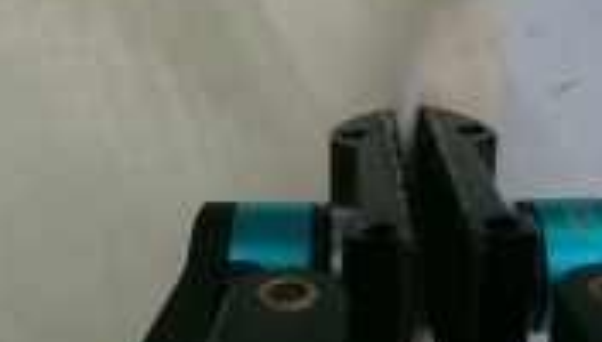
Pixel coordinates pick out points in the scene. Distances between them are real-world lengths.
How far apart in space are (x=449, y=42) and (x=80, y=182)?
0.08m

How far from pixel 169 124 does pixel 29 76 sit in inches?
1.43

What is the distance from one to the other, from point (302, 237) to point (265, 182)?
0.05 meters

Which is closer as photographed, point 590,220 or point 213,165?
point 590,220

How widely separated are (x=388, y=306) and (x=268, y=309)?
16 millimetres

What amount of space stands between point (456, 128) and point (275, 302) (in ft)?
0.15

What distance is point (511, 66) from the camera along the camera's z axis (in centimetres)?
15.5

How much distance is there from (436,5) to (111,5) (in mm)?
71

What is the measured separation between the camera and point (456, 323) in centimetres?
8.3

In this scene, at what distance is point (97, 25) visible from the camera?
163 mm

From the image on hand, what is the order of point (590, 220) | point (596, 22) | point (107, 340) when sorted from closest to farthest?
point (590, 220) < point (107, 340) < point (596, 22)

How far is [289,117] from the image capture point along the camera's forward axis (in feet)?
0.47

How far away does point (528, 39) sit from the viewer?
0.16 metres

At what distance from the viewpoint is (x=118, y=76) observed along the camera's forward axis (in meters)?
0.16

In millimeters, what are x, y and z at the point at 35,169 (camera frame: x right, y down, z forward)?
(-53, 0, 151)

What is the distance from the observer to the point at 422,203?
102 millimetres

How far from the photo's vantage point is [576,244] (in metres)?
0.08

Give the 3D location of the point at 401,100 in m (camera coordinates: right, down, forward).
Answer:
(0.019, -0.013, 0.137)

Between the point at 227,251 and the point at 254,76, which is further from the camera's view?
the point at 254,76

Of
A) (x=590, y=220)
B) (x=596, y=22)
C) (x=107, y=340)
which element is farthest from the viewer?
(x=596, y=22)

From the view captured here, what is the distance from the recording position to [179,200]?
0.457 feet

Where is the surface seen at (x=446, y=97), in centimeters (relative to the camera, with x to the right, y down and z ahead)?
(2.8, -1.4, 13.9)

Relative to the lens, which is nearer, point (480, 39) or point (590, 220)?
point (590, 220)
